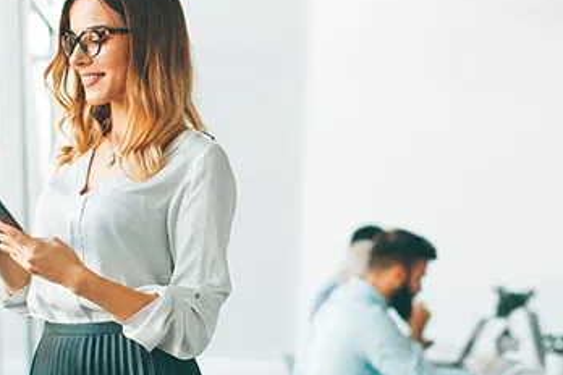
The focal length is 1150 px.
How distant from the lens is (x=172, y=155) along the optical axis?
2098 mm

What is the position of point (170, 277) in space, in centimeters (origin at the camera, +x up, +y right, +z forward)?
(-16, -20, 212)

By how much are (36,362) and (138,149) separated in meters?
0.45

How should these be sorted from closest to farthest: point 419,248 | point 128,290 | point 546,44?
point 128,290 < point 419,248 < point 546,44

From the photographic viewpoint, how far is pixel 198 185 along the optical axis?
204 centimetres

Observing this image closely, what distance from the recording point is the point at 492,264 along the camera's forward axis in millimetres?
7149

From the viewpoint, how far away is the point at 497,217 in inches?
282

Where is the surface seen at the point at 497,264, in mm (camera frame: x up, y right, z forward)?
(-479, 1347, 7148)

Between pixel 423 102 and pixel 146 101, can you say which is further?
pixel 423 102

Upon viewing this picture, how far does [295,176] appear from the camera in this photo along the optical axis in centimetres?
732

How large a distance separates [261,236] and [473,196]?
1362 millimetres

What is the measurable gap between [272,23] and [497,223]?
1889mm

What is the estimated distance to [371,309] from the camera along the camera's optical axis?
4.27 m

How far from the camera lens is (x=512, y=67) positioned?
282 inches

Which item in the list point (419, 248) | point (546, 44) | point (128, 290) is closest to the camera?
point (128, 290)

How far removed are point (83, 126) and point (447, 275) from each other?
17.0ft

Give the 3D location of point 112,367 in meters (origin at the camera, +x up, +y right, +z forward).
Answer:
(-0.32, -0.30, 2.05)

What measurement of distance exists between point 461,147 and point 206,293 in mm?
5364

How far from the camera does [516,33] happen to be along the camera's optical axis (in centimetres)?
717

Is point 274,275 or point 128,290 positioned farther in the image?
point 274,275

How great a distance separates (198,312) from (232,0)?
5472 millimetres

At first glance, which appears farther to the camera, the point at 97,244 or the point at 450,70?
the point at 450,70

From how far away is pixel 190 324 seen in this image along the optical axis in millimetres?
1981
